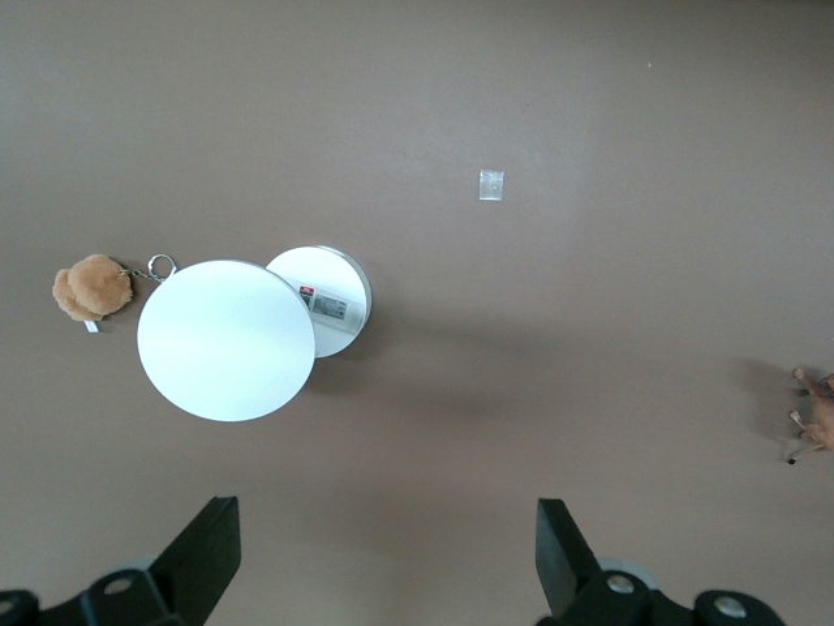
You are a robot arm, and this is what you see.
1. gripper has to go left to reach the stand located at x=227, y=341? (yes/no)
Yes
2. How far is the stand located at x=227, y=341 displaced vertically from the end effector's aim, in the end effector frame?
Up 3.1 centimeters
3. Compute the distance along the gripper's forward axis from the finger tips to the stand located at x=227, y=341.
18.6 centimeters
